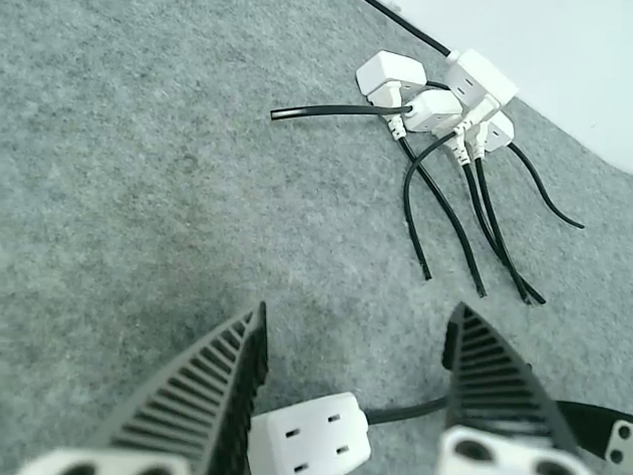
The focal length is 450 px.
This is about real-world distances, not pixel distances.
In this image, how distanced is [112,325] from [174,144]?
94mm

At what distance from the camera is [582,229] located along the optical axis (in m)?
0.48

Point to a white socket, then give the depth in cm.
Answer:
(309,446), 16.9 cm

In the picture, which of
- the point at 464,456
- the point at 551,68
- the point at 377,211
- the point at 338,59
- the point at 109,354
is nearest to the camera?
the point at 464,456

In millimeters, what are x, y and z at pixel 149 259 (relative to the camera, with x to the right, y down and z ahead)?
(-69, 9, 187)

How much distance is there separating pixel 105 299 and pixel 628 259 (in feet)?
1.82

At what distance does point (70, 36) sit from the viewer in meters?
0.21

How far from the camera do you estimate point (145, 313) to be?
0.18 m

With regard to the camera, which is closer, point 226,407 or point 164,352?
point 226,407

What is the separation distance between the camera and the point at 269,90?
0.28 m

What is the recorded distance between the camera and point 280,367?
0.20 metres

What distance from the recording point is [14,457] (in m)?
0.14

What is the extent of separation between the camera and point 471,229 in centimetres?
34.9

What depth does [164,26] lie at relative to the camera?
0.25 metres

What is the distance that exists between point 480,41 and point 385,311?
0.35 metres

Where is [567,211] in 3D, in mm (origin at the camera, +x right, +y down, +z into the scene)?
(260, -27, 473)

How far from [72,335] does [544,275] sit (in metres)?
0.36

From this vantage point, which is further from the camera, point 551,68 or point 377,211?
point 551,68
